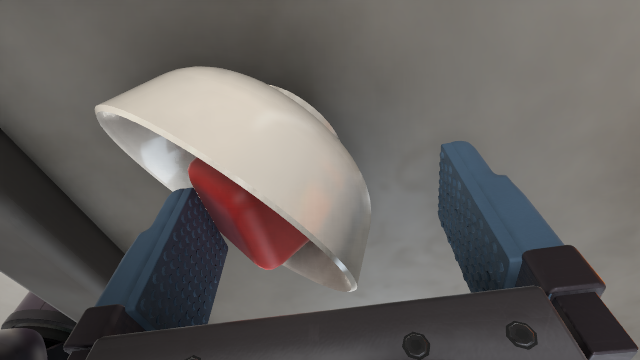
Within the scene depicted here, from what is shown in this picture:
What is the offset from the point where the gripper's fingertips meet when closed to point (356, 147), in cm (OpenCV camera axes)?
(1.8, -2.6, 3.2)

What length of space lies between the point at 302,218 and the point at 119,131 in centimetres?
8.7

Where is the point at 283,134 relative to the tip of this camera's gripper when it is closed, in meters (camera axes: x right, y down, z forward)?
(-0.010, -0.021, -0.048)

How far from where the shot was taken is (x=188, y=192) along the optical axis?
0.122 meters

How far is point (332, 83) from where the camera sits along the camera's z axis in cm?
14.1

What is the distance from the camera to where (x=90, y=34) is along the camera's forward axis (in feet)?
0.419

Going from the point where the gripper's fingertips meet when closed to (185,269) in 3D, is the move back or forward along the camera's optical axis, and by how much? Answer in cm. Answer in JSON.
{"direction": "back", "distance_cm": 2.1}

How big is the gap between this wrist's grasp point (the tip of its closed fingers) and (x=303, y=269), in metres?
0.042

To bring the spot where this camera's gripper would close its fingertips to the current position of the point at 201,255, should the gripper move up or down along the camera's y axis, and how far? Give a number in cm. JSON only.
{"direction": "down", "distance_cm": 2.0}

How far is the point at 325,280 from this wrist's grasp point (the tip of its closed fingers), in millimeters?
36

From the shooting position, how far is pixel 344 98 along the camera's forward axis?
14.6 cm

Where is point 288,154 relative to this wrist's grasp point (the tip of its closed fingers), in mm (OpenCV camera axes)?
(-9, -16, -50)

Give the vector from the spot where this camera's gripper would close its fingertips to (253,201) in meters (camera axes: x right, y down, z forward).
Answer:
(-0.023, -0.002, -0.025)

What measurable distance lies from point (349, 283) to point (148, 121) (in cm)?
7.7

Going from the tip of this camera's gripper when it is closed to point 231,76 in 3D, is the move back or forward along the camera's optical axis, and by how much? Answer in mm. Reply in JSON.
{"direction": "back", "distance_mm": 40}

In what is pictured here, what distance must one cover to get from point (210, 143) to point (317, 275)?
0.093 m

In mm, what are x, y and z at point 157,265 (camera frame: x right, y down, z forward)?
(-49, 26, 96)

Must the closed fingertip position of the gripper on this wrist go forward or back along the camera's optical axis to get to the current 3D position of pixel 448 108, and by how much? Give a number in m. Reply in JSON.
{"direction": "forward", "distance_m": 0.018}

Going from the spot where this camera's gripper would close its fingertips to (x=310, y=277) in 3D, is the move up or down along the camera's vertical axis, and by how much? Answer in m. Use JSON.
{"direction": "down", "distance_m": 0.037}

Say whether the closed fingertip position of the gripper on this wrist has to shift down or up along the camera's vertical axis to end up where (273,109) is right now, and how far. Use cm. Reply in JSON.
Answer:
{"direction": "up", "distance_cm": 2.8}
